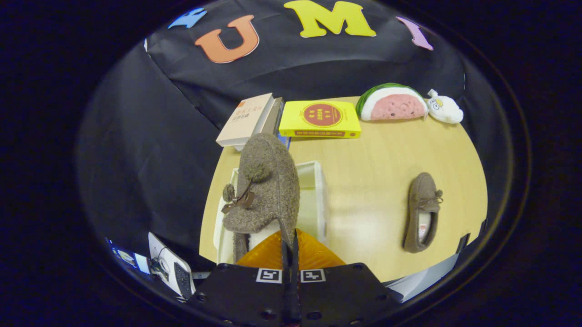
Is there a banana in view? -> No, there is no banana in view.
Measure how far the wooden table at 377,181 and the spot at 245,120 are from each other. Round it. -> 0.49 meters
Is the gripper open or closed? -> Closed on a brown shoe
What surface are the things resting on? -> A light wooden table
